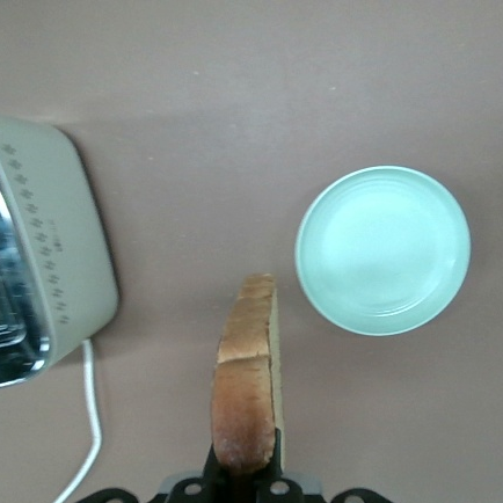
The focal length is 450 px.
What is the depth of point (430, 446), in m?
0.601
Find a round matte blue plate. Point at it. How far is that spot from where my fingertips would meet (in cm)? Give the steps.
Where the fingertips would meet: at (246, 452), depth ≈ 16.4 cm
Round matte blue plate: at (383, 238), depth ≈ 53.6 cm
Forward = object depth - fingertip depth = 53.6 - 16.4 = 37.2 cm
Right of the fingertips ≈ 13.9 cm
Down from the fingertips ≈ -11.5 cm
Total distance = √(forward² + right² + down²) = √(37.2² + 13.9² + (-11.5)²) = 41.3 cm
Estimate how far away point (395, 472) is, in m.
0.612
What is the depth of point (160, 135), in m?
0.523
